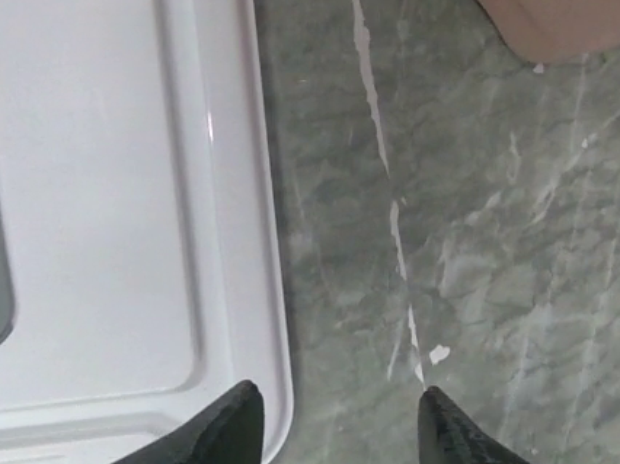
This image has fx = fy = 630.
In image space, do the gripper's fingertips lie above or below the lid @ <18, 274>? Below
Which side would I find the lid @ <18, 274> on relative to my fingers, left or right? Left
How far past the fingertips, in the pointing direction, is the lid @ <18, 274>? About 7 centimeters
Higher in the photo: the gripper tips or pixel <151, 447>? The gripper tips
